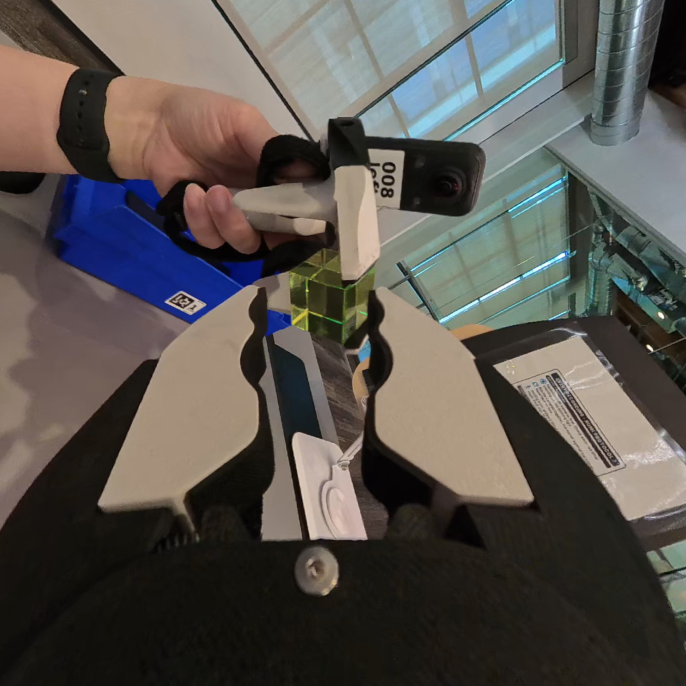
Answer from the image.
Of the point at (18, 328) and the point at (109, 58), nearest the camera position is the point at (18, 328).
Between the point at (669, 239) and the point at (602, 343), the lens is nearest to the point at (602, 343).
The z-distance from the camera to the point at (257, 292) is 4.7 inches.
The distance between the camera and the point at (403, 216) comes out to 136.1 inches.
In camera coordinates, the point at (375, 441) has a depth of 3.0 inches.
